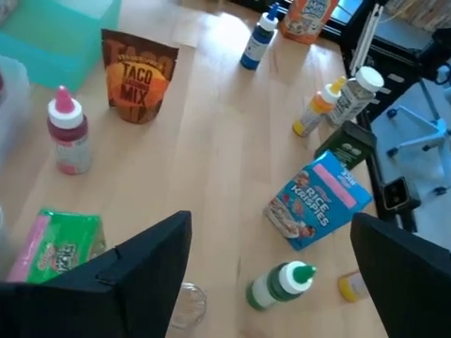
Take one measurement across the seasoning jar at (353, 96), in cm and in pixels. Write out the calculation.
Physical size ≈ 11.4 cm
Opposite edges: (328, 122), (378, 72)
Apparent size = √((378 - 328)² + (122 - 72)²) = 71 px
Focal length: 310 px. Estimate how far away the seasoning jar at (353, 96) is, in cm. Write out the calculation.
Depth = focal length × physical size / apparent size = 310 × 11.4 / 71 = 49.8 cm
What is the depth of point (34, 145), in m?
0.35
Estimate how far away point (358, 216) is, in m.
0.10
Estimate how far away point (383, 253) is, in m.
0.09
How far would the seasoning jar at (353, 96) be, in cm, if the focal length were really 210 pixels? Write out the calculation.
Depth = focal length × physical size / apparent size = 210 × 11.4 / 71 = 33.7 cm
